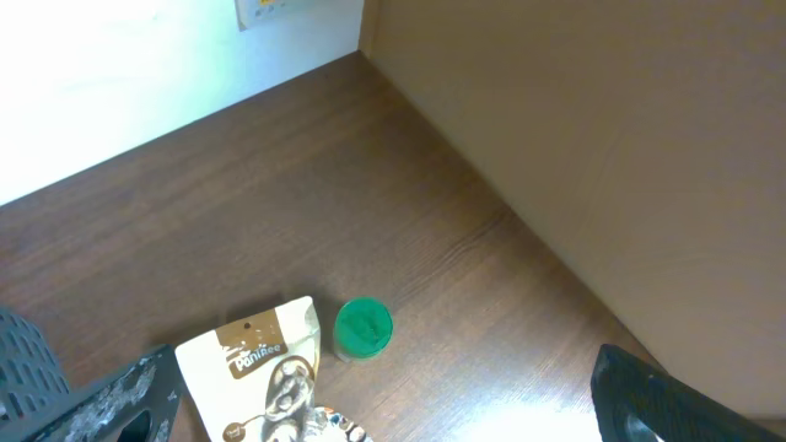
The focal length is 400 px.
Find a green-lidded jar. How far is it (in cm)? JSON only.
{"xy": [364, 321], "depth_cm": 45.2}
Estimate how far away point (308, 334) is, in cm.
48.8
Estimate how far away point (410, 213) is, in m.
0.62
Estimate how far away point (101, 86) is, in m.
0.47
